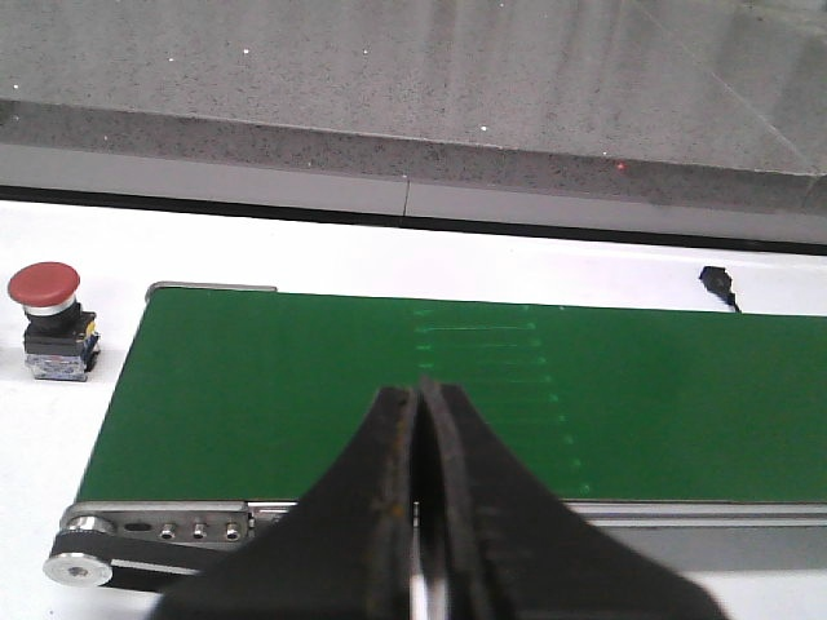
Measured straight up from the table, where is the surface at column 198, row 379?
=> About 71 millimeters
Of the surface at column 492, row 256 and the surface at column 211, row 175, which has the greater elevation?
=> The surface at column 211, row 175
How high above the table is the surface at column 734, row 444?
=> About 72 millimeters
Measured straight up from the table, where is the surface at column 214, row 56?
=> About 97 millimeters
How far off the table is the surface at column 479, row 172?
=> About 68 millimeters
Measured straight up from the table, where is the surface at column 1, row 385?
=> About 0 millimeters
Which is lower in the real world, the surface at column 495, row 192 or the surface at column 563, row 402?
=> The surface at column 495, row 192
